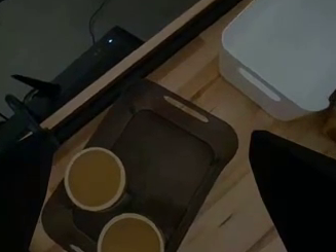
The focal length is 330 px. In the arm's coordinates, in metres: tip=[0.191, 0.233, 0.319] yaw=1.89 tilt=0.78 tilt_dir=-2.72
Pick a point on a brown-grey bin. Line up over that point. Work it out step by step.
Brown-grey bin: pixel (143, 172)
Where the gripper would land: (162, 216)
Error right in the image ~ -0.022 m
Error up in the image ~ 0.052 m
Image right, in the arm's axes = (cos(yaw), sin(yaw)) = (cos(1.89), sin(1.89)) = (-0.314, 0.949)
Image up, in the arm's axes = (-sin(yaw), cos(yaw)) = (-0.949, -0.314)
Move = error right * image right + error up * image up = -0.022 * (-0.314, 0.949) + 0.052 * (-0.949, -0.314) = (-0.042, -0.037) m
New position = tip + move = (0.191, 0.233) + (-0.042, -0.037) = (0.149, 0.196) m
Distance to move = sqrt((-0.042)**2 + (-0.037)**2) = 0.056 m
Lined up before the move (within 0.02 m)? 0.056 >= 0.02, so no
